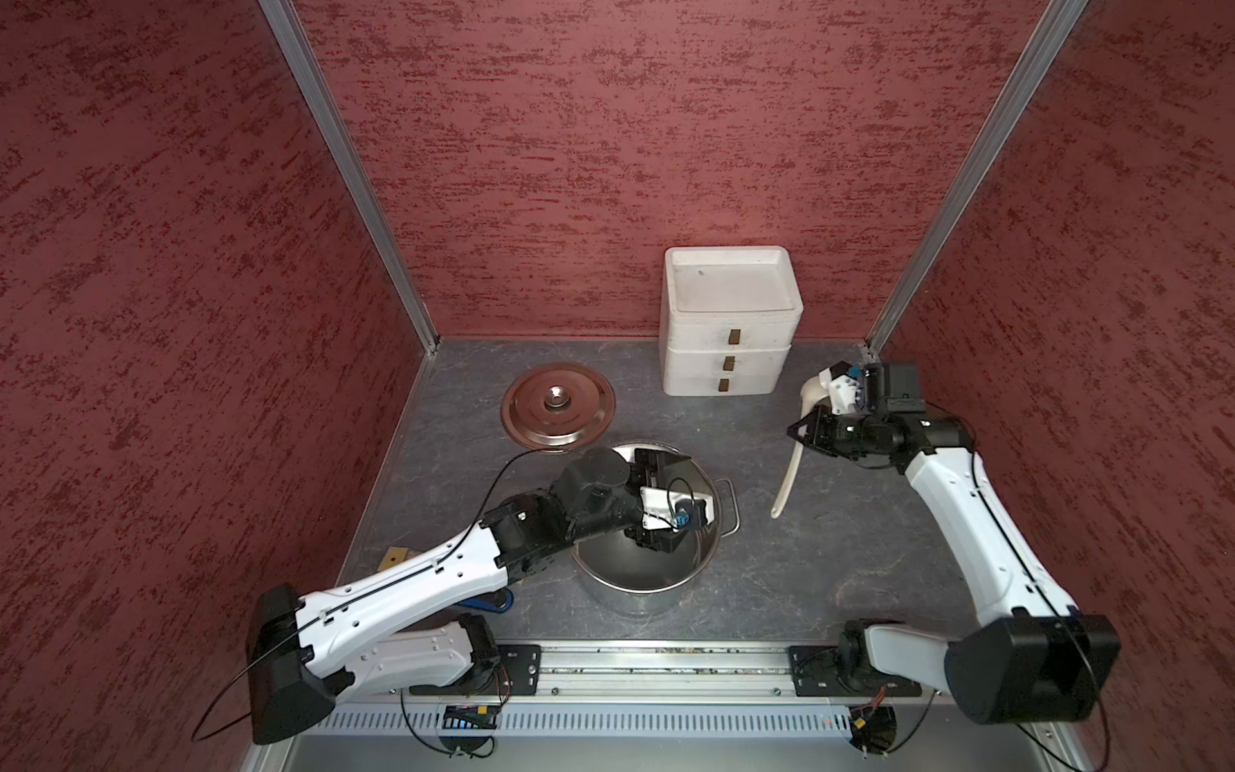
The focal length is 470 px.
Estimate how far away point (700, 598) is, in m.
0.827
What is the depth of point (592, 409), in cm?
108.2
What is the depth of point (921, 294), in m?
1.093
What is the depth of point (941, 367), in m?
1.030
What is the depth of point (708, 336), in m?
0.971
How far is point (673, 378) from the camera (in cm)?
107.6
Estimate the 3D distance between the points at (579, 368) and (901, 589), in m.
0.818
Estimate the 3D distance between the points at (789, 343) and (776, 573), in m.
0.470
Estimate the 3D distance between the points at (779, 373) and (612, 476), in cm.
68.8
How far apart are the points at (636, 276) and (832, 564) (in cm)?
73.9
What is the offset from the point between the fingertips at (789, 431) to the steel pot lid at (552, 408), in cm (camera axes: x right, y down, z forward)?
-45.6, -2.5, 28.0
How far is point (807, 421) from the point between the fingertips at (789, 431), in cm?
5.0
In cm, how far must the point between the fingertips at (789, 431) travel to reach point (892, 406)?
21.5
